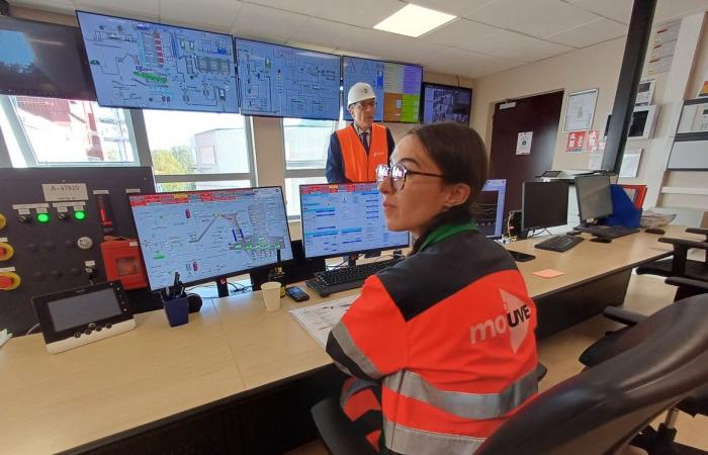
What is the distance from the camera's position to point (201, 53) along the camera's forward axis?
115 inches

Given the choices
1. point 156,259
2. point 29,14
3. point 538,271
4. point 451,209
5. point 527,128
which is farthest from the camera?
point 527,128

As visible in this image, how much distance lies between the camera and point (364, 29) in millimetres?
3174

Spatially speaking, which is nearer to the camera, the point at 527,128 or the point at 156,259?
the point at 156,259

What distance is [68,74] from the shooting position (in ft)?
8.52

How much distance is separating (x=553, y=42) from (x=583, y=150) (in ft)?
4.44

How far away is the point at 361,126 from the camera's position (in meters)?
2.73

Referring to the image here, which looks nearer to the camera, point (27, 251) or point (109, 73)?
point (27, 251)

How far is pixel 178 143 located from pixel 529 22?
4.00 meters

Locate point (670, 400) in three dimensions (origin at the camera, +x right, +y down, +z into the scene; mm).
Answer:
(413, 227, 390)

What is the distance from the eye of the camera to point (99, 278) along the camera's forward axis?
3.91 ft

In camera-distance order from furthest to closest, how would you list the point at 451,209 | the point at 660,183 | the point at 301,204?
the point at 660,183
the point at 301,204
the point at 451,209

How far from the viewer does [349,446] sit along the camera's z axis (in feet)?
2.24

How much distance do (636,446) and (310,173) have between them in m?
3.84

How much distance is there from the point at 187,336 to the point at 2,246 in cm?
70

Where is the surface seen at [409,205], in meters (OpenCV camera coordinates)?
(0.15, -0.06, 0.81)

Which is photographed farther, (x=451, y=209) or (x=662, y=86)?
(x=662, y=86)

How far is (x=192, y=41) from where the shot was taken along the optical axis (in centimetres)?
286

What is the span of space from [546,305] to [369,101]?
214cm

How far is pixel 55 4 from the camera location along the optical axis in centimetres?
259

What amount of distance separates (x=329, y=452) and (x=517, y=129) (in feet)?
16.9

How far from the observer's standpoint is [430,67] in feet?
14.6

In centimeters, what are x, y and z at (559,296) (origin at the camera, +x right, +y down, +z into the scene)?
(149, 50, 216)
